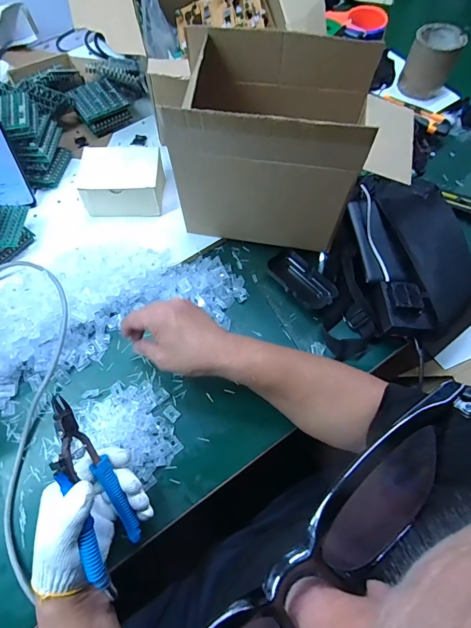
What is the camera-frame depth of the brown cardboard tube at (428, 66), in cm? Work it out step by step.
Edge pixels: (450, 24), (409, 97)
Real size across the line of sight ≈ 15.8 cm
Apparent size = √((450 − 409)² + (97 − 24)²) = 84 px
Focal length ≈ 370 px
Depth = focal length × real size ÷ apparent size = 370 × 15.8 ÷ 84 = 69.6 cm
